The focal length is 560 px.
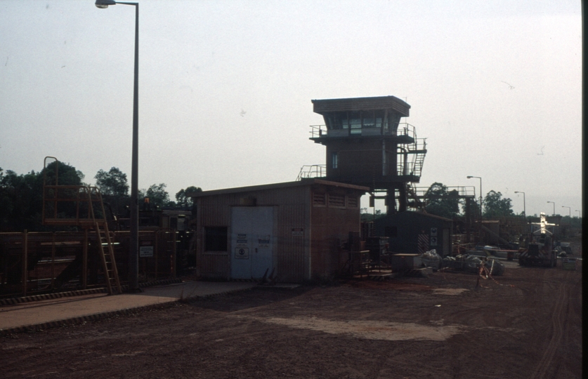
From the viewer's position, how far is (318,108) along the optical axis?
4875 cm

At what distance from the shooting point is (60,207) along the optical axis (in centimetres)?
5309

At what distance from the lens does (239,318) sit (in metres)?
13.6

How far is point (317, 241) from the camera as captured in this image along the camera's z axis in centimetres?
2206

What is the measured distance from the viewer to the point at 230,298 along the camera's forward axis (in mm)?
17484

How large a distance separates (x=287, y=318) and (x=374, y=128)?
35404 millimetres

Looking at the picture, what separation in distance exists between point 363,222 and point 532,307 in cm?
1551

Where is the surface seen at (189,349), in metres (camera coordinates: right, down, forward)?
(-1.84, 2.81, 9.89)

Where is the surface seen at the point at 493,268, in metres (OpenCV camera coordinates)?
(9.84, 3.90, 27.72)

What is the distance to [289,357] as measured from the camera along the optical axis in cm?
933

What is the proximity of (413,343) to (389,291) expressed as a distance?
9.30 meters

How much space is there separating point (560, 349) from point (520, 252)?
29473mm

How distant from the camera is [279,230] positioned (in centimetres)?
2198

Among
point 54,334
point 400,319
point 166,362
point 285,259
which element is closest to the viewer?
point 166,362

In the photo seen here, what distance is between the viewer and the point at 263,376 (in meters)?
8.12

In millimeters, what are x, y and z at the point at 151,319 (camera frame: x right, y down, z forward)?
(-3369, 3079, 13273)

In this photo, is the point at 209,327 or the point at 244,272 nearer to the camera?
the point at 209,327

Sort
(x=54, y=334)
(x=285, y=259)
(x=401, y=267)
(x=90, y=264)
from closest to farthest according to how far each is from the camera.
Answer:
(x=54, y=334)
(x=90, y=264)
(x=285, y=259)
(x=401, y=267)

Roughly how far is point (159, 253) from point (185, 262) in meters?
4.66

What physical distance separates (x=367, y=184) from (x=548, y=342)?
36.5 m

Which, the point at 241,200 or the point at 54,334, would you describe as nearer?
the point at 54,334

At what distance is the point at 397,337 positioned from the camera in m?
11.1

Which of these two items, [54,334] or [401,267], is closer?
[54,334]
